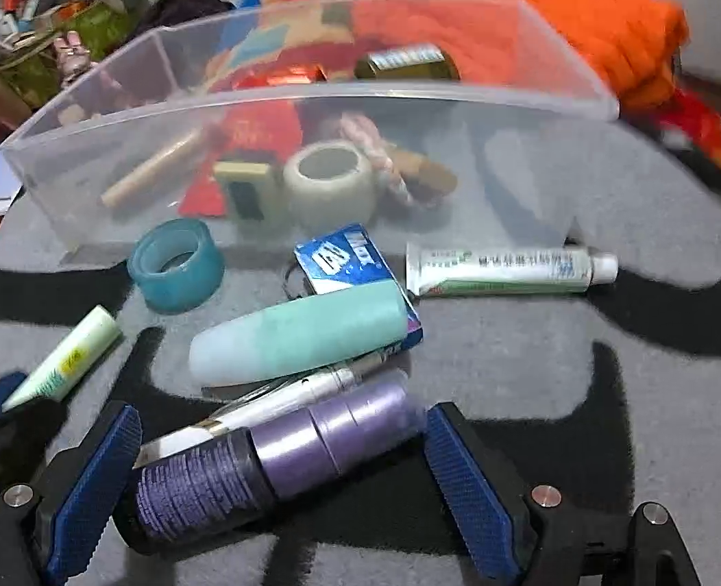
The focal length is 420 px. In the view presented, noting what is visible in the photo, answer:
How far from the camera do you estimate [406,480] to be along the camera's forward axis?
0.370 feet

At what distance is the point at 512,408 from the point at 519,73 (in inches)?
7.97

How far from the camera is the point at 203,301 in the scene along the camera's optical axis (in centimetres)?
16.5

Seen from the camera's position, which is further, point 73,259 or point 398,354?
point 73,259

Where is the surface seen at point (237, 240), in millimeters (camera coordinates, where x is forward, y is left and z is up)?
(183, 54, 24)

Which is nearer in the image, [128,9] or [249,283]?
[249,283]

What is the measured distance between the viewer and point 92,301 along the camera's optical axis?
17.1 centimetres

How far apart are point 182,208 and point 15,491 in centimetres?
14.0

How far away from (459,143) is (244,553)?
13.8 centimetres

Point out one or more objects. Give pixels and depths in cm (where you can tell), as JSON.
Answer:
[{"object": "teal tape roll", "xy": [178, 267], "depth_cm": 15.4}, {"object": "teal bottle", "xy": [295, 339], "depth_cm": 12.5}, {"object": "blue box", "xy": [343, 257], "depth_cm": 15.1}, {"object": "white tube", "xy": [507, 267], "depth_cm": 14.8}, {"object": "purple bottle", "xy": [274, 462], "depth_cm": 9.9}, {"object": "clear tape roll", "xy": [332, 181]}]

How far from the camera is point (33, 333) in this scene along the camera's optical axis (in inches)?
6.33

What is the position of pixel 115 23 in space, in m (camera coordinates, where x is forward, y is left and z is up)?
(1.247, 0.926, 1.120)

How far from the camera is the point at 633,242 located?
0.550 feet

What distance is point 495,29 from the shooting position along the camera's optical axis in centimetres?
21.8

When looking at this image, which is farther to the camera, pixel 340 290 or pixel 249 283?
pixel 249 283

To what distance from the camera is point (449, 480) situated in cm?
9.7

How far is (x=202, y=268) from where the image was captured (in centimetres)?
16.0

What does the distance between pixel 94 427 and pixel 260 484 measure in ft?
0.15
